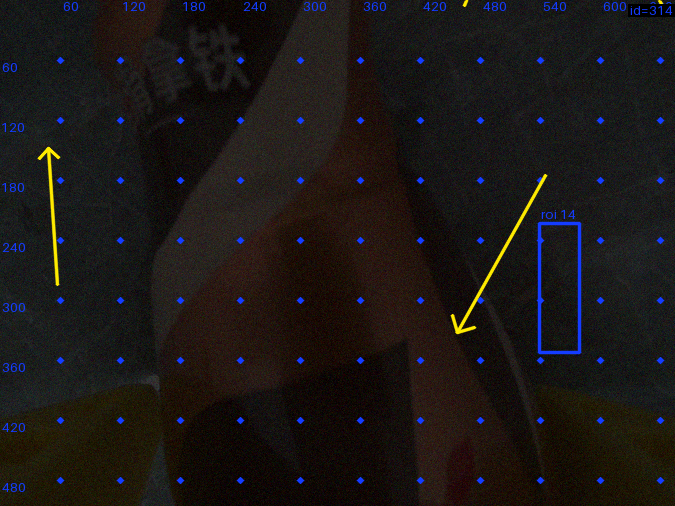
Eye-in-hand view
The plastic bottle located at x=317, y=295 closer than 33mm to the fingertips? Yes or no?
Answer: No
